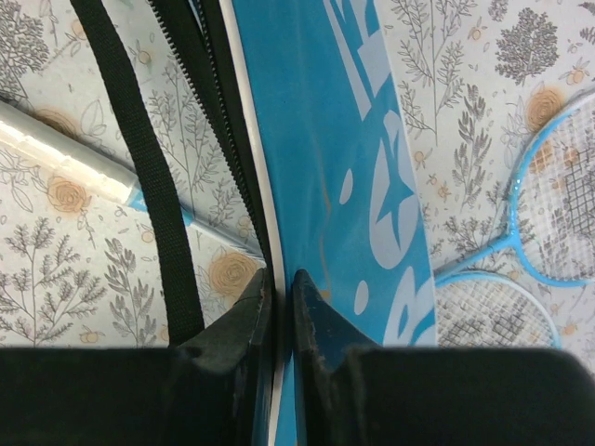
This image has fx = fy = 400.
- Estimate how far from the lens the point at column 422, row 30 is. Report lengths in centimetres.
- 32 cm
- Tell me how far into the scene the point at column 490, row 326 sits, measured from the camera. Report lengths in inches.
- 17 in
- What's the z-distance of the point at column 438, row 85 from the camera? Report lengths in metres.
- 0.34 m
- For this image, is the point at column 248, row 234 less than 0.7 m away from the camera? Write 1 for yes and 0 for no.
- 1
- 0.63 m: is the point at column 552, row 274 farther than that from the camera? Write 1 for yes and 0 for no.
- 0
